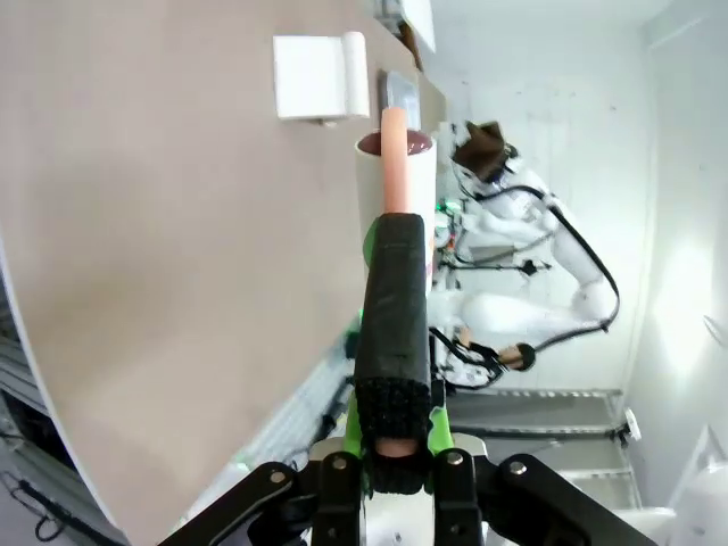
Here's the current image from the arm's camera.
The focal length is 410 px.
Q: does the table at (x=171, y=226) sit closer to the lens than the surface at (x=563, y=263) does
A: yes
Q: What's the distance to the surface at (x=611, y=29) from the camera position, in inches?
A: approx. 108.5 inches
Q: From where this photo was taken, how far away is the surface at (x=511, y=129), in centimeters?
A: approx. 342.0 centimeters
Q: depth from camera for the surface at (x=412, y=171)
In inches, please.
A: approx. 7.0 inches
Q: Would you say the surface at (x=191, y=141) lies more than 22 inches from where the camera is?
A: no
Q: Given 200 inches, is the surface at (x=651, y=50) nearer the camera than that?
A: yes
